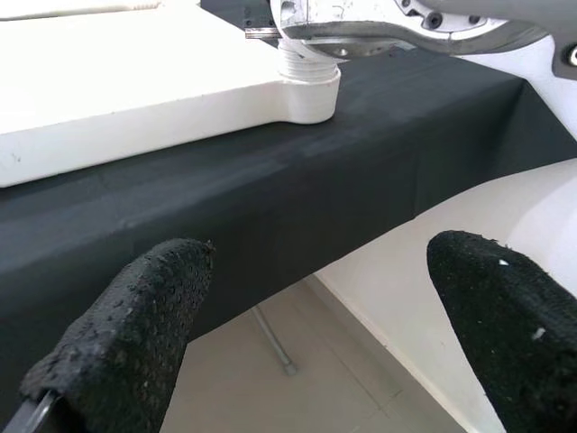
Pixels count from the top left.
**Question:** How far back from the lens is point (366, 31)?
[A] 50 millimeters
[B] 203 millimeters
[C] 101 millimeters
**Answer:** [B]

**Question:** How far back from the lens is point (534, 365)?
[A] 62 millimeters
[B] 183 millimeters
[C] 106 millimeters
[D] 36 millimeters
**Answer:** [A]

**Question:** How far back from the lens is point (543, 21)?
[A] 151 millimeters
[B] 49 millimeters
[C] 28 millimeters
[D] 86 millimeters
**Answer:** [A]

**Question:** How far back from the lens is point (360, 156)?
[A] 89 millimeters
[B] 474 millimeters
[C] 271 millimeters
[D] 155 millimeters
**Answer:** [C]

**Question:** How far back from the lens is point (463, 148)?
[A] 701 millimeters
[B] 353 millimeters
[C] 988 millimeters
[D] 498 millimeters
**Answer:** [B]

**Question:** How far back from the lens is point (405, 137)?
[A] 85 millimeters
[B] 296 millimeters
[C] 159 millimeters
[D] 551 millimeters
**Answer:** [B]

